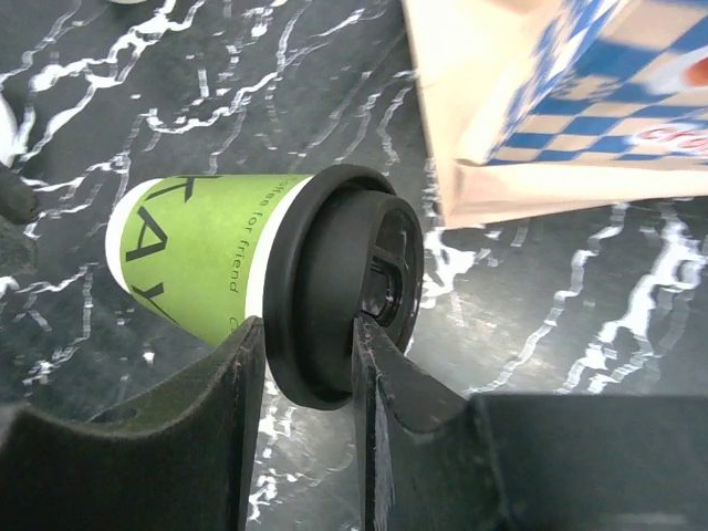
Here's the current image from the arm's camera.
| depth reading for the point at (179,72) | 27.7 cm |
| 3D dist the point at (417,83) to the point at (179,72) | 13.9 cm |
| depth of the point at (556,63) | 11.9 cm |
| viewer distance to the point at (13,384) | 26.1 cm |
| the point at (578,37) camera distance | 11.0 cm |
